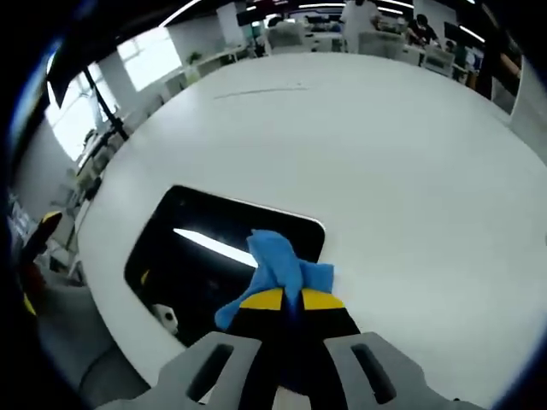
Q1. What's the z-distance of point <208, 192> from the camera?
1) 10.1 cm 2) 20.7 cm
A1. 2)

Q2. Calculate the distance from point <268, 125> to point <208, 192>.
1) 45.6 cm 2) 80.8 cm 3) 25.7 cm 4) 14.5 cm
A2. 4)

Q3. Can you measure point <145, 143> to point <144, 108>?
1) 297.2 cm 2) 474.8 cm
A3. 2)

Q4. Of point <391, 320> and point <381, 207>, which is a longer way from the camera?
1) point <381, 207> 2) point <391, 320>
A4. 1)

Q5. What is the depth value of point <268, 125>?
1) 6.0 cm 2) 12.6 cm 3) 26.7 cm
A5. 3)

Q6. What depth would a depth sensor at the camera report for point <155, 164>?
1) 11.9 cm 2) 29.3 cm 3) 18.6 cm
A6. 2)

